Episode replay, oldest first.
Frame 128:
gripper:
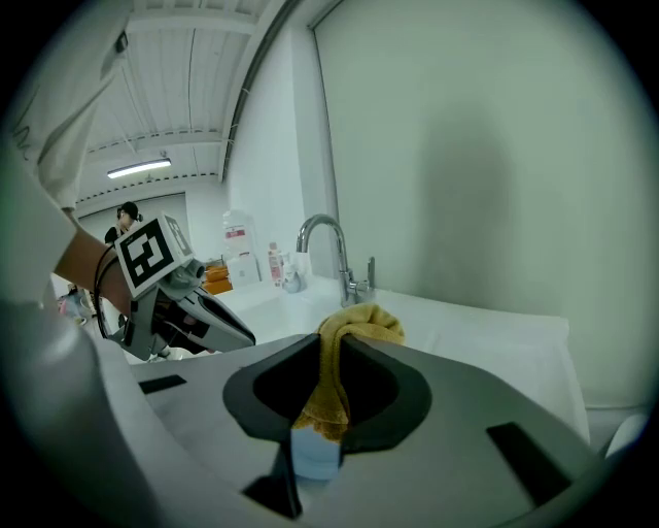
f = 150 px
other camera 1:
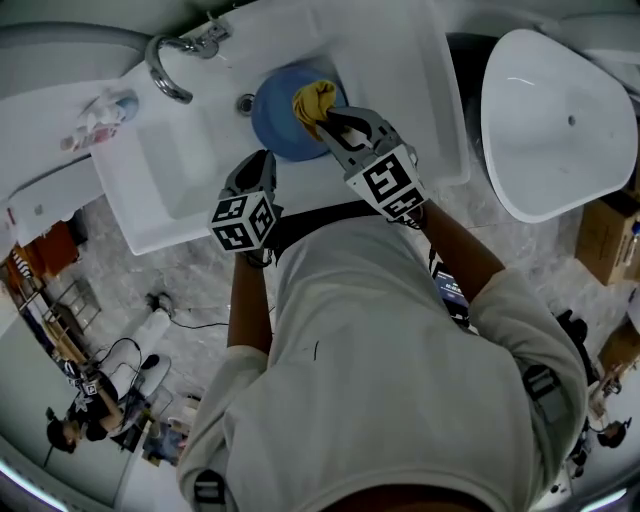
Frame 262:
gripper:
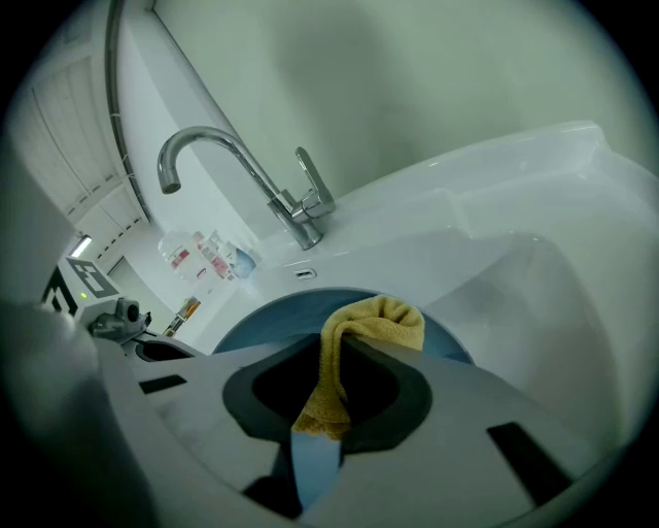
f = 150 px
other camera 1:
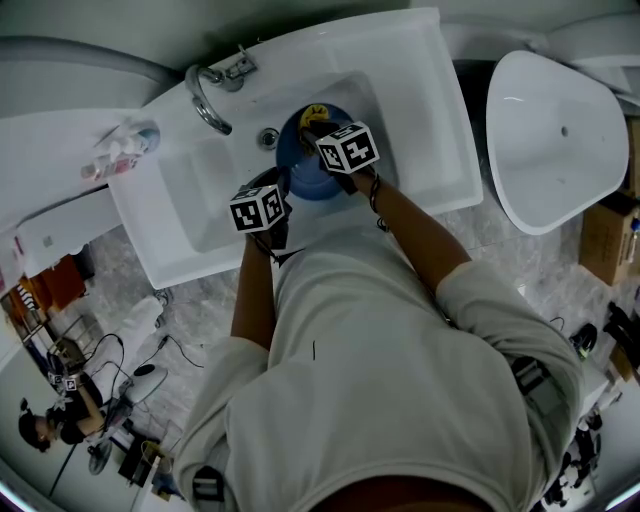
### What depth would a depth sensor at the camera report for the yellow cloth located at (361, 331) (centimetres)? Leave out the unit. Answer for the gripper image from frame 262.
10.0

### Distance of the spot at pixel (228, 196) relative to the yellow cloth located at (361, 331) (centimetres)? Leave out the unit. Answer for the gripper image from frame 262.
52.7

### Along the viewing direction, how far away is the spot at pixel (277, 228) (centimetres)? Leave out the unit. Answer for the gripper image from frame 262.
52.9

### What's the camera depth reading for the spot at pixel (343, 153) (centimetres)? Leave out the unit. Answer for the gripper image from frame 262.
33.0

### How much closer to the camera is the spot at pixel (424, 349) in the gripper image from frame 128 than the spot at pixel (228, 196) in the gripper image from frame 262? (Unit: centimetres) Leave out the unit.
17.5

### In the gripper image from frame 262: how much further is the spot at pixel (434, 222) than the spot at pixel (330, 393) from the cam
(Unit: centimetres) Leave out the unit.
4.4

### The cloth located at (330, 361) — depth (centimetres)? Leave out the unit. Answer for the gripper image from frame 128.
9.8

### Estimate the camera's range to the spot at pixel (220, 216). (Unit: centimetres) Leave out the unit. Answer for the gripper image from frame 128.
362.8

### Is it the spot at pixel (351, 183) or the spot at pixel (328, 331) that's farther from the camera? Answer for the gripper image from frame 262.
spot at pixel (351, 183)

